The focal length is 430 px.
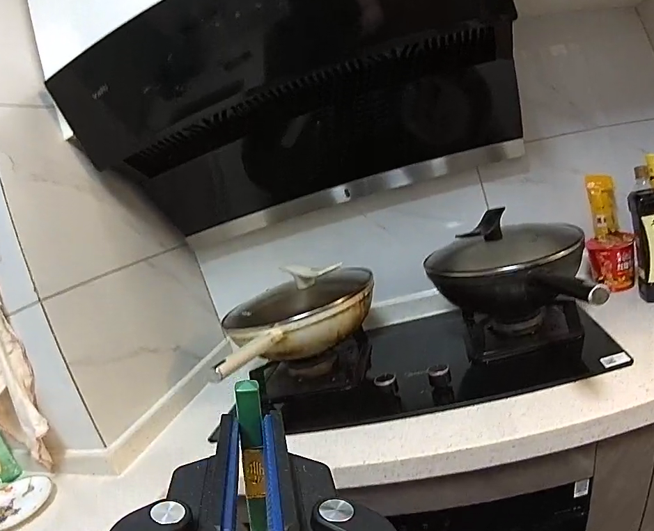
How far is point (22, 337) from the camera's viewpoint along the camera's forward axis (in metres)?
0.645

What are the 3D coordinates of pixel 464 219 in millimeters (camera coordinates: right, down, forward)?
(341, -118, 1031)

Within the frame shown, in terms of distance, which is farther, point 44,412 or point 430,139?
point 430,139

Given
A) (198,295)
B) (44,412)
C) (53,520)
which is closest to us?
(53,520)

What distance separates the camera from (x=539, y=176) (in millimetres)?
970

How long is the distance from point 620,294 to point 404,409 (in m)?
0.582

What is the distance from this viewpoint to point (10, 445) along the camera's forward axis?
0.731 metres

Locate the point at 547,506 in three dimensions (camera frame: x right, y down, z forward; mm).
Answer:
(359, 347, 526)

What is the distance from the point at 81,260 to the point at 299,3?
62.6cm

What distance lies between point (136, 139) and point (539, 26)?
1005 mm

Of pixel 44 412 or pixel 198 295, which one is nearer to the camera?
pixel 44 412

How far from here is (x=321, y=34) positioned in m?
0.667

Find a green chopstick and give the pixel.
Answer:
(251,411)

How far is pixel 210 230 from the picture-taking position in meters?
1.087

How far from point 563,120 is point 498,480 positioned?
33.56 inches

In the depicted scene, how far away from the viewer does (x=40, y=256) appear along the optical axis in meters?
0.643

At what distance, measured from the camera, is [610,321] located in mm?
702

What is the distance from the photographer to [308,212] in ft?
3.611
